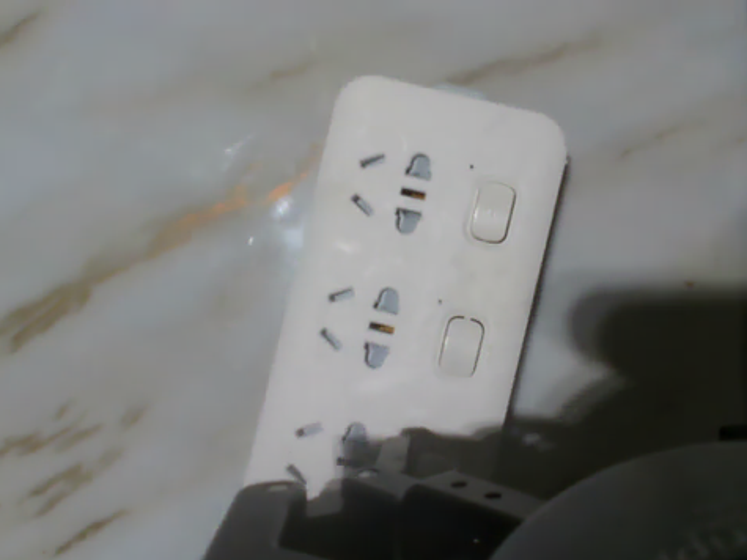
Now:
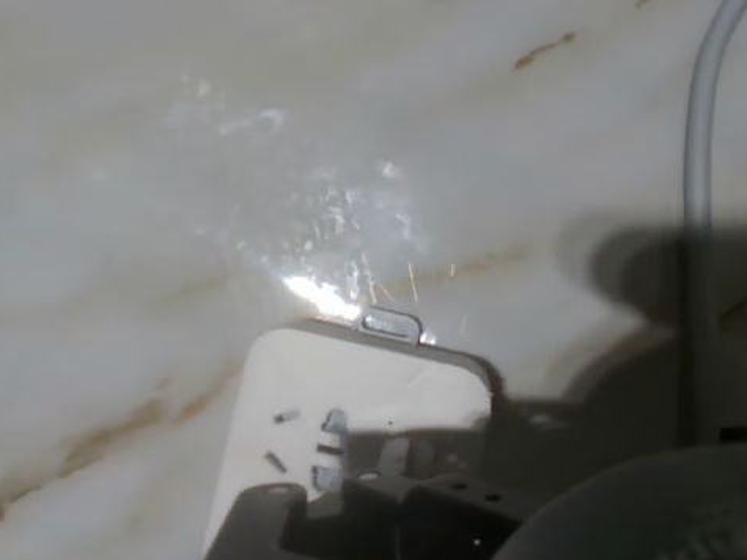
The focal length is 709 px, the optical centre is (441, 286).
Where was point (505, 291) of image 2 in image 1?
[579, 78]
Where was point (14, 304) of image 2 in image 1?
[106, 88]
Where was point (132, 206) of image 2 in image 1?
out of view
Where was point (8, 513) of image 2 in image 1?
[94, 291]
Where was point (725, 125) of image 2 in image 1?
out of view
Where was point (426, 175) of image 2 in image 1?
out of view
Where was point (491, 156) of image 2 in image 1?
out of view
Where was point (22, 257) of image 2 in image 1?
[114, 43]
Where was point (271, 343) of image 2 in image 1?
[366, 95]
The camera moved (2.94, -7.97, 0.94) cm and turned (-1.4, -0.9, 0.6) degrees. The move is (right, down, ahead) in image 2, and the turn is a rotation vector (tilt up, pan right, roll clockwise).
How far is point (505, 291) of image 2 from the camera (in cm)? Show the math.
Same point in image 1: (579, 78)
Lens distortion: small
With the camera's turn undone = (579, 78) rotated by (1.4, 0.9, -0.6) degrees = (589, 57)
Shift in y = 57 − 291 = -234 px
Pixels from centre = 57 − 286 = -229 px
Depth = (focal length × move down − pixels from centre × move ahead) ÷ shift = (709 × (-7.97) − (-229) × 0.94) ÷ (-234) = (-5650.73 − (-215.26)) ÷ (-234) = -5435.47 ÷ (-234) = 23.2 cm
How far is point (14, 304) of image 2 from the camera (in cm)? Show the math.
Same point in image 1: (106, 88)
Lens distortion: small
With the camera's turn undone = (106, 88) rotated by (1.4, 0.9, -0.6) degrees = (115, 74)
Shift in y = 74 − 304 = -230 px
Pixels from centre = 74 − 286 = -212 px
Depth = (focal length × move down − pixels from centre × move ahead) ÷ shift = (709 × (-7.97) − (-212) × 0.94) ÷ (-230) = (-5650.73 − (-199.28)) ÷ (-230) = -5451.45 ÷ (-230) = 23.7 cm
